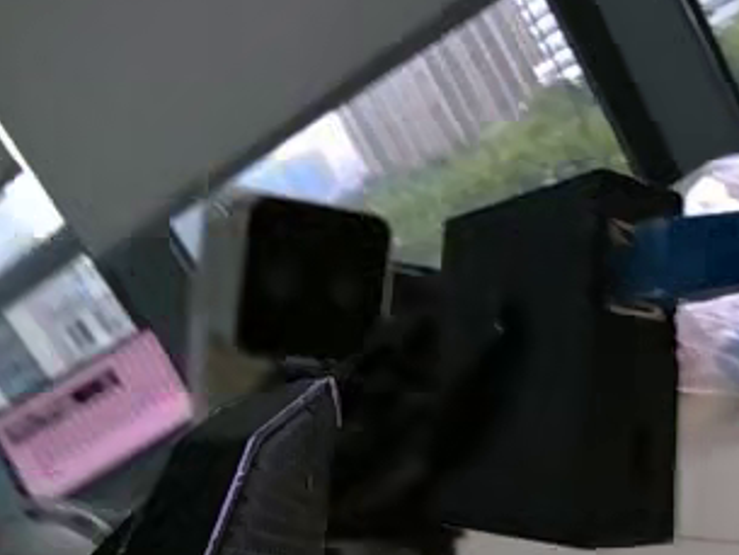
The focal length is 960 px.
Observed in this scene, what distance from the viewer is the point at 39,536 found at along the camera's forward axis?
0.819 ft

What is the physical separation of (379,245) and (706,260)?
11.9cm

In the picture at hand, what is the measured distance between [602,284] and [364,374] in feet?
0.262

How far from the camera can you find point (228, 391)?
221 millimetres

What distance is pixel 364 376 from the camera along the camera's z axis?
0.209m

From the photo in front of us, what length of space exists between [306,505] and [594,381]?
0.209 feet

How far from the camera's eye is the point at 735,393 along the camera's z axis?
52.0 centimetres

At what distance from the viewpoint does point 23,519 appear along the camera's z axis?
256mm

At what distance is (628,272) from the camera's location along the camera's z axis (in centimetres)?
13.8

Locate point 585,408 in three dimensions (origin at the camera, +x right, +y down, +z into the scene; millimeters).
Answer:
(32, 19, 139)

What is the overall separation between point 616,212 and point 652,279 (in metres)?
0.013

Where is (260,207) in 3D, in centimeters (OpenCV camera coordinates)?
(-2.4, -1.6, 22.8)

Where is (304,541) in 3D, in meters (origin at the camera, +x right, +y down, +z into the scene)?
(-0.006, 0.024, 0.087)

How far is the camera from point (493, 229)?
16.3 cm

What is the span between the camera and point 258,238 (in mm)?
226

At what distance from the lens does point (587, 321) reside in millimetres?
140
